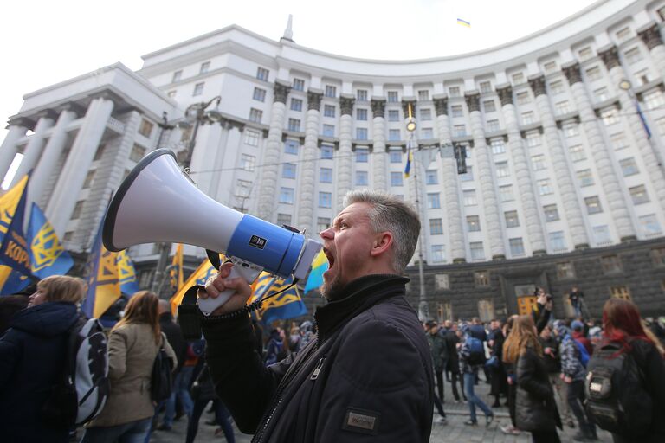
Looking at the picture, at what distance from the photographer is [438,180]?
29469 mm

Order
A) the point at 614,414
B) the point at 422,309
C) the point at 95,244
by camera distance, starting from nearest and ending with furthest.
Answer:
1. the point at 614,414
2. the point at 95,244
3. the point at 422,309

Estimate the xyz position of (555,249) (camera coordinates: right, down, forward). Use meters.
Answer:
(16.76, 2.11, 24.56)

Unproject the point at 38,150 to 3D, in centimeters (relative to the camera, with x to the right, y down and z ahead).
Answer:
(-2405, -577, 2673)

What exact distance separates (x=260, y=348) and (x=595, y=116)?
32814 millimetres

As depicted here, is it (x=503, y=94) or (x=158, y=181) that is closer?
(x=158, y=181)

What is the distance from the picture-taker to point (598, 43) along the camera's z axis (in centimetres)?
2820

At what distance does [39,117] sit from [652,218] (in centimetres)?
4860

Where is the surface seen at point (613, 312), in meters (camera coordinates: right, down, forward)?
(2.51, 0.82, 2.92)

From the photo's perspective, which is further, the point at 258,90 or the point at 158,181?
the point at 258,90

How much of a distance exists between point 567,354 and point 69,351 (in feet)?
22.5

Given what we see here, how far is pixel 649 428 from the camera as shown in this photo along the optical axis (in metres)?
2.51

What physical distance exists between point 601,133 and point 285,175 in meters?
25.9

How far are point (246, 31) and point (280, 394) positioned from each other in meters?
39.3

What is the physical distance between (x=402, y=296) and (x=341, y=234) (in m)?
0.41

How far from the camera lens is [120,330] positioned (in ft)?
10.3

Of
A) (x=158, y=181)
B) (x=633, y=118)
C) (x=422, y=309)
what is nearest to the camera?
(x=158, y=181)

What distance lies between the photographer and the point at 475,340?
7129mm

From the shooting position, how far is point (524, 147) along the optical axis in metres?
28.4

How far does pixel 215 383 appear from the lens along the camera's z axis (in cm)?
158

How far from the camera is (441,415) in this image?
6664mm

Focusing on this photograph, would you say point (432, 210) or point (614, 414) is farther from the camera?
point (432, 210)

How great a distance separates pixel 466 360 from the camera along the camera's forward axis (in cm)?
685
